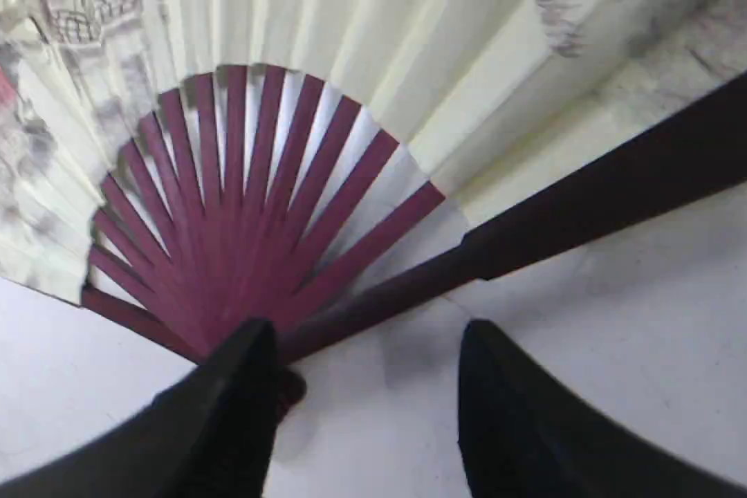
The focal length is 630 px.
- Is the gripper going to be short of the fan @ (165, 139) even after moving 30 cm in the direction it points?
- no
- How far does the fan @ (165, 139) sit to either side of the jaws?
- Estimate: 7.5 cm left.
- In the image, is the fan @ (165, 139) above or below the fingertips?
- In the image, the fan @ (165, 139) is above the fingertips.
